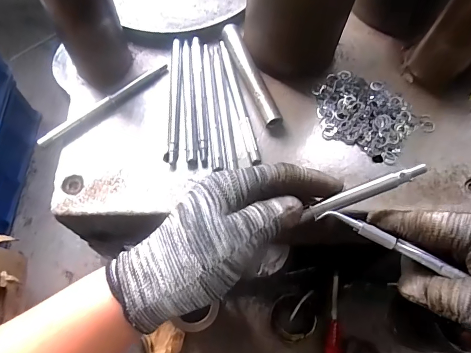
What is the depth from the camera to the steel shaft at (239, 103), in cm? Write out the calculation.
Edges: (219, 41), (256, 164)
True span parallel to the image plane ≈ 14.4 cm
Apparent span = √((256 − 219)² + (164 − 41)²) = 128 px
Focal length ≈ 380 px
Depth = focal length × true span / apparent span = 380 × 14.4 / 128 = 42.8 cm
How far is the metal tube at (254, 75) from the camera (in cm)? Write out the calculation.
Edges: (225, 25), (275, 124)
True span parallel to the image plane ≈ 12.8 cm
Apparent span = √((275 − 225)² + (124 − 25)²) = 111 px
Depth = focal length × true span / apparent span = 380 × 12.8 / 111 = 43.8 cm
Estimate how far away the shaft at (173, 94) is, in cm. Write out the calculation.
Edges: (178, 39), (170, 164)
True span parallel to the image plane ≈ 14.1 cm
Apparent span = √((178 − 170)² + (164 − 39)²) = 125 px
Depth = focal length × true span / apparent span = 380 × 14.1 / 125 = 42.9 cm
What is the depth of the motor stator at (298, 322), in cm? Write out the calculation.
Edges: (294, 293), (294, 342)
True span parallel to the image plane ≈ 9.5 cm
Apparent span = 342 − 293 = 49 px
Depth = focal length × true span / apparent span = 380 × 9.5 / 49 = 73.7 cm
